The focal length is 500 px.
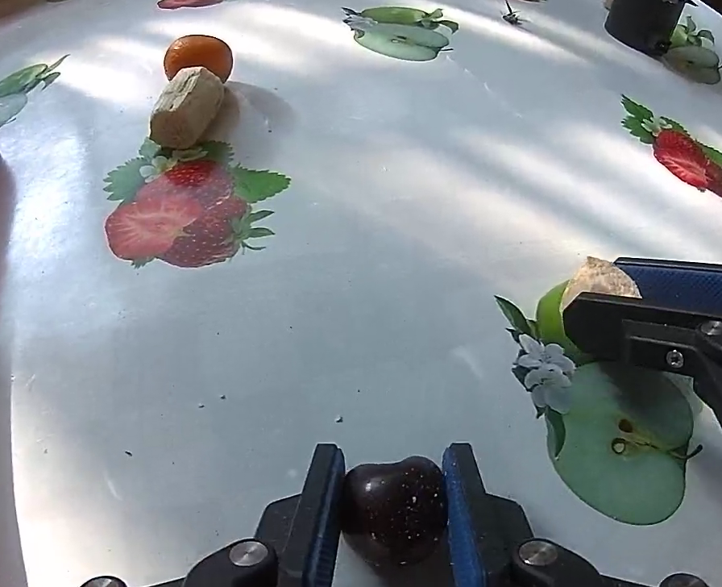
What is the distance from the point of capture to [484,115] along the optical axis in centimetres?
23.4

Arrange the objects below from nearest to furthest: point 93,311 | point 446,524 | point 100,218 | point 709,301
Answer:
1. point 446,524
2. point 709,301
3. point 93,311
4. point 100,218

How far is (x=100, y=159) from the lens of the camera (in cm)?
20.3

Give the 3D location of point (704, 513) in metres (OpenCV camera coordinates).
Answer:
(0.111, 0.069, 0.120)

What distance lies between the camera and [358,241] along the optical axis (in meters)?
0.178

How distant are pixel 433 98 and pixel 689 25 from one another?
32.7cm

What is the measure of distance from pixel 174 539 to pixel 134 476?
22 millimetres

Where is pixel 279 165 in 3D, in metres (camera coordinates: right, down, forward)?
(-0.034, -0.053, 0.201)

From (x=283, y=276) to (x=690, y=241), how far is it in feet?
0.591

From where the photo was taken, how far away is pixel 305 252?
17.3 centimetres

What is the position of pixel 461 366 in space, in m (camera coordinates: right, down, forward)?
(0.031, 0.022, 0.150)

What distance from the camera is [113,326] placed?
0.152 meters

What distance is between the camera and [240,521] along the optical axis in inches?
4.66

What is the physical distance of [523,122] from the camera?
233 mm

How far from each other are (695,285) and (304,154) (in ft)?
0.523

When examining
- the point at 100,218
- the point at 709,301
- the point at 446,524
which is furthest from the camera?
the point at 100,218

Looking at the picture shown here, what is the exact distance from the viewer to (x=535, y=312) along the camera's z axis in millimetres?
163

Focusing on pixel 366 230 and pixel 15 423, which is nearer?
pixel 15 423

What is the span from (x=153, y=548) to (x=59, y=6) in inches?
18.79

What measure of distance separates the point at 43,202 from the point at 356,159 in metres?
0.141

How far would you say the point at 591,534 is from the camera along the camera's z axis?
0.388ft

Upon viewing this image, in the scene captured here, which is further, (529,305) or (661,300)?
(529,305)
